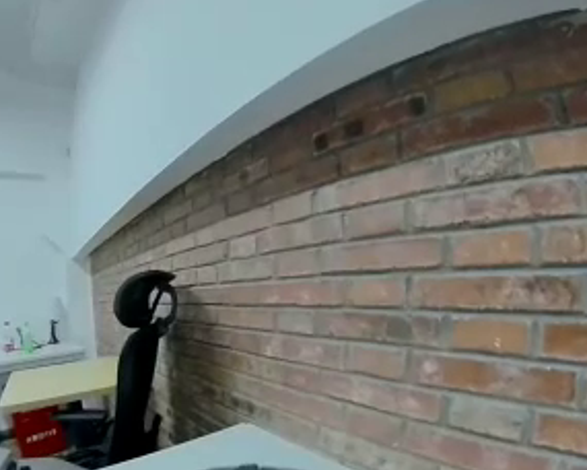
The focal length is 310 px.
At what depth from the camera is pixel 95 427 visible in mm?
878

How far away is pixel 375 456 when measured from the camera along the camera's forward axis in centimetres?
43.4

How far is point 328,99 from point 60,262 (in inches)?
90.11

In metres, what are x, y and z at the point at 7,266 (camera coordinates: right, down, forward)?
(-1.997, 0.103, 1.727)

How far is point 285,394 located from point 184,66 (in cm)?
80.6

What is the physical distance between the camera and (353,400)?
19.08 inches

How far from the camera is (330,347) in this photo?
53.6cm

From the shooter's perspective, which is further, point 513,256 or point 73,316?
point 73,316

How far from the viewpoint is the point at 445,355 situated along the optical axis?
0.395 meters

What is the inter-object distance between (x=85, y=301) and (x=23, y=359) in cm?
70.5

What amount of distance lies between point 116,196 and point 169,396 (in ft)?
2.539

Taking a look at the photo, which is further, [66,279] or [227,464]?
[66,279]

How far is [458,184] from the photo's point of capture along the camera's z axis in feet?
1.377

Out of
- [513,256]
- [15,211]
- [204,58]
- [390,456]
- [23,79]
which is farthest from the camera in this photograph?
[23,79]

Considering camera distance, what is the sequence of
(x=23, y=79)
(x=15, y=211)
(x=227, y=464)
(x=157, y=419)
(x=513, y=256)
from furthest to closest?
(x=23, y=79) → (x=15, y=211) → (x=157, y=419) → (x=227, y=464) → (x=513, y=256)

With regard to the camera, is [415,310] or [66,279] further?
[66,279]

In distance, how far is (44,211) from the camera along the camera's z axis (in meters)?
1.997

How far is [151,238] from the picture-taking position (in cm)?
116.9

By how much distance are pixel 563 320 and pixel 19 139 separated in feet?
9.986

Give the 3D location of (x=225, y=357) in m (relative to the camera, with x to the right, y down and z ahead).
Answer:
(-0.179, 0.316, 0.761)

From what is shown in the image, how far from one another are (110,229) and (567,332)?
5.199 feet

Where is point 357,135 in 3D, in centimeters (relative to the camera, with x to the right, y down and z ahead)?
(10.8, -17.2, 54.5)

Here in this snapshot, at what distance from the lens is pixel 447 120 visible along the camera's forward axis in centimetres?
43.8
